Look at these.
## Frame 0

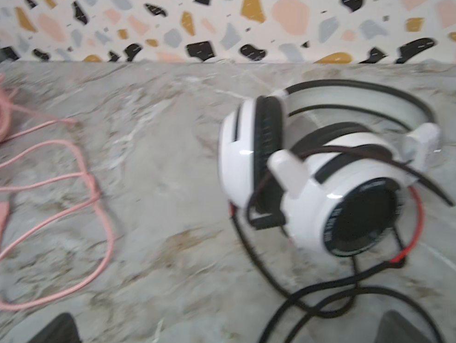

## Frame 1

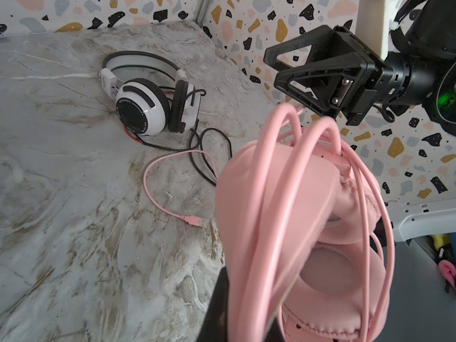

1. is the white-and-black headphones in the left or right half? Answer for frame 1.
left
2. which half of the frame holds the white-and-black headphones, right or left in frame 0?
right
